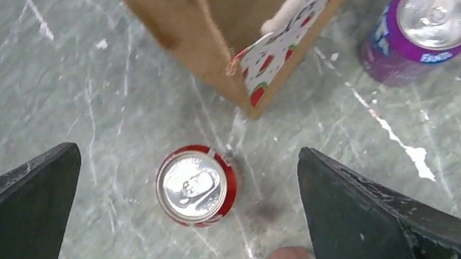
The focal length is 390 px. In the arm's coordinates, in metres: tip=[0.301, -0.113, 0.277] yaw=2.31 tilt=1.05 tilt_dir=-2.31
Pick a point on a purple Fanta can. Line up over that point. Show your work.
Purple Fanta can: at (425, 28)
Going straight down, the gripper lands at: (240, 165)
Offset right in the picture ≈ 0.146 m
Offset up in the picture ≈ 0.097 m
Picture right, in the arm's axes = (cos(yaw), sin(yaw)) = (cos(2.31), sin(2.31)) = (-0.674, 0.739)
Picture up, in the arm's axes = (-sin(yaw), cos(yaw)) = (-0.739, -0.674)
Move = offset right × picture right + offset up × picture up = 0.146 × (-0.674, 0.739) + 0.097 × (-0.739, -0.674) = (-0.170, 0.043) m
Target = tip + move = (0.301, -0.113) + (-0.170, 0.043) = (0.131, -0.070) m
Length of the move = √((-0.170)² + 0.043²) = 0.175 m
Lined up already (within 0.02 m)? 0.175 ≥ 0.02, so no
